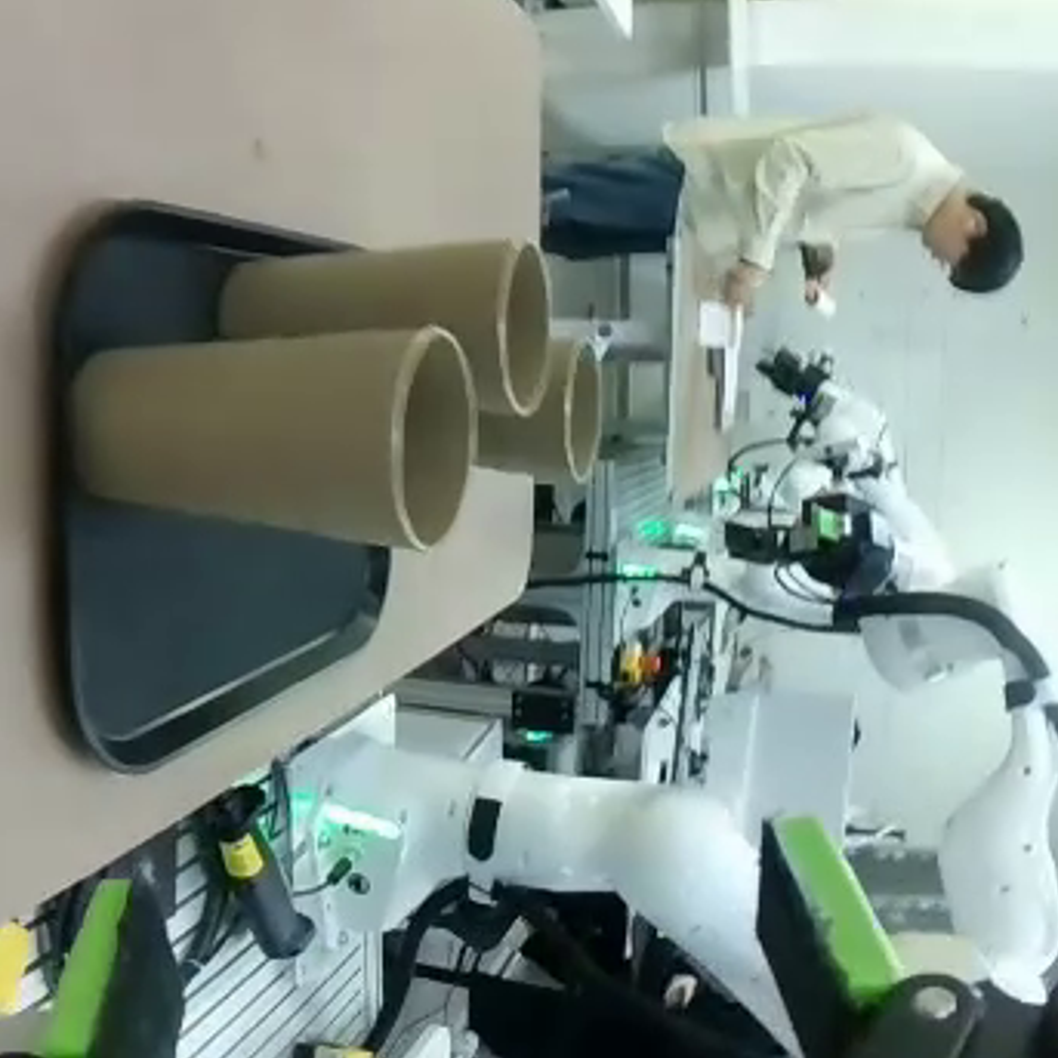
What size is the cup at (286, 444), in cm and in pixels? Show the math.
Real span ≈ 17.1 cm
Edges: (74, 456), (474, 435)
Span in pixels = √((474 - 74)² + (456 - 435)²) = 401 px
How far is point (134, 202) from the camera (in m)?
0.475
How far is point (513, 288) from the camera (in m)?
0.554
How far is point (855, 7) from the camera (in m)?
3.582
